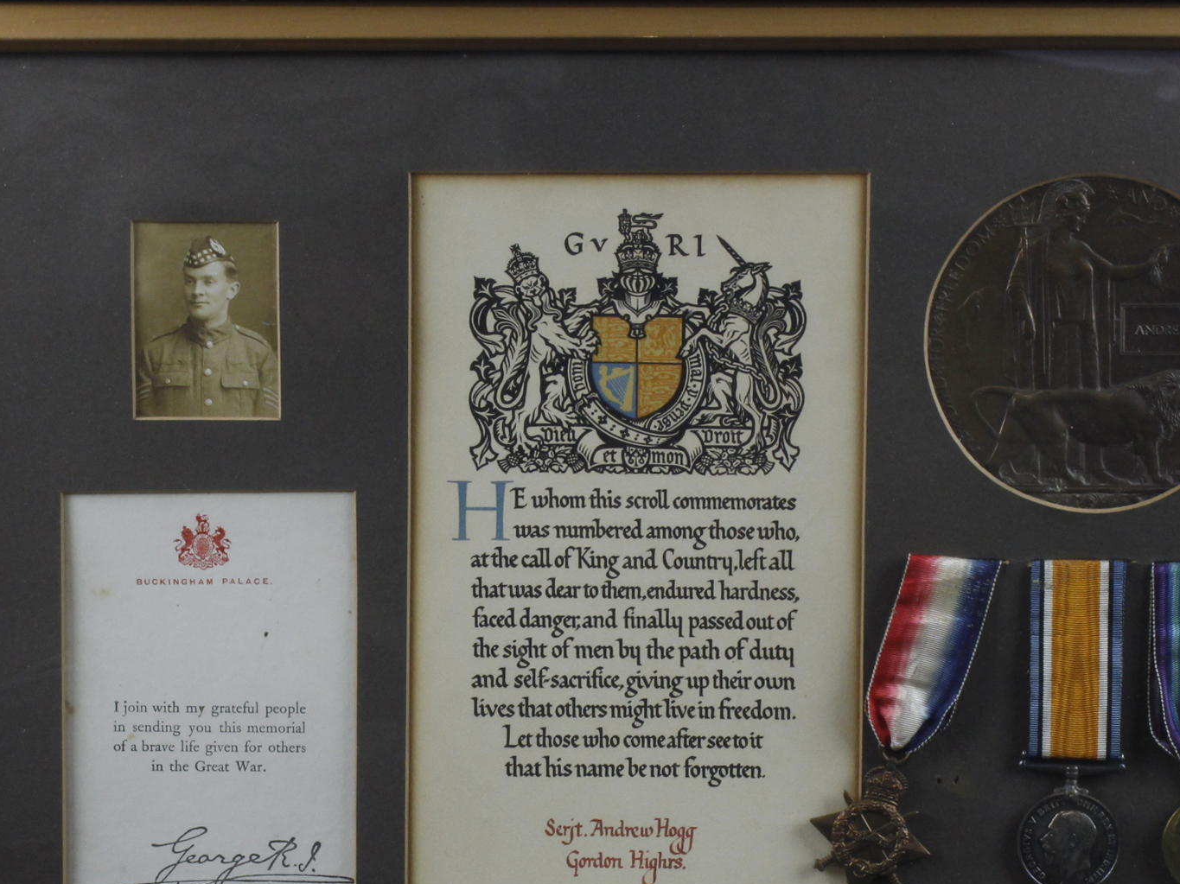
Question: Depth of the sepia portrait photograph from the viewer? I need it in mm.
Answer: 539

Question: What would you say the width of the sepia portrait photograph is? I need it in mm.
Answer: 52

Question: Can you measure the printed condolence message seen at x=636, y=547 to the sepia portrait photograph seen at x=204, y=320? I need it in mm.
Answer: 173

